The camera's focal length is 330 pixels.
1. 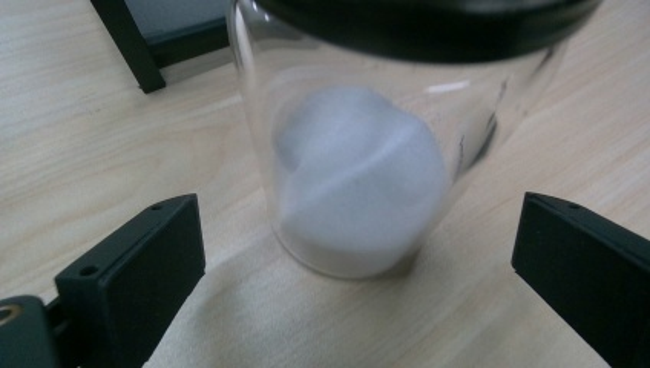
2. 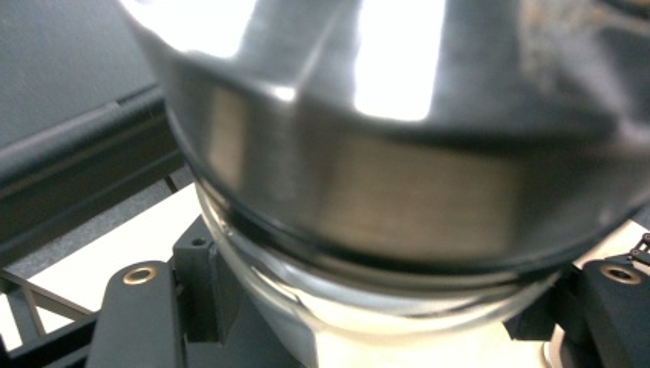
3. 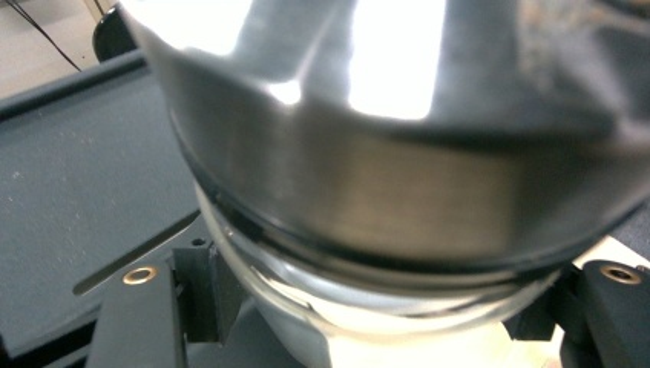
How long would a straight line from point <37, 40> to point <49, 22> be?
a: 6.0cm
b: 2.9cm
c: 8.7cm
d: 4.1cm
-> c
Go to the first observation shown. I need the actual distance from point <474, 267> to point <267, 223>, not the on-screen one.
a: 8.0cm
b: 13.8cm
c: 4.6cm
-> a
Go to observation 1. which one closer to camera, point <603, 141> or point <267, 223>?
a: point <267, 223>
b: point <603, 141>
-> a
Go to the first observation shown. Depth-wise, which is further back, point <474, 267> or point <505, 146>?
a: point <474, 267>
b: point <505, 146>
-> b
